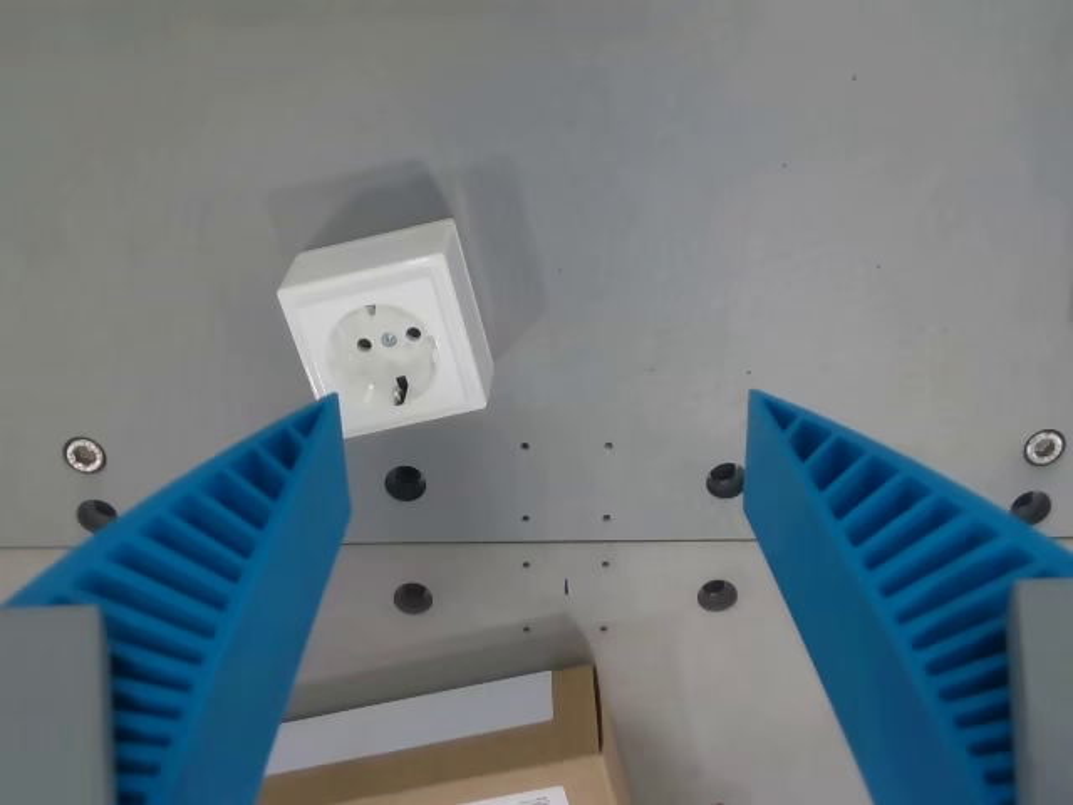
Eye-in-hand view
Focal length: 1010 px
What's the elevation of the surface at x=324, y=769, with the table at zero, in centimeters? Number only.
4.2

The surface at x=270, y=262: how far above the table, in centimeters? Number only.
0.0

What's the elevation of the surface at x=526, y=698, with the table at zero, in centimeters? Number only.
2.1

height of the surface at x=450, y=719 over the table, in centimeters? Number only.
2.5

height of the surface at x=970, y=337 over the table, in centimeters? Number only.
0.0

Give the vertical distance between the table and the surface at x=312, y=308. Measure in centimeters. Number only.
4.7

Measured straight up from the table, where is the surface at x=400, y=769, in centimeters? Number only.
5.1

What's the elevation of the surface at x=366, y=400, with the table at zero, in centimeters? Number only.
4.5

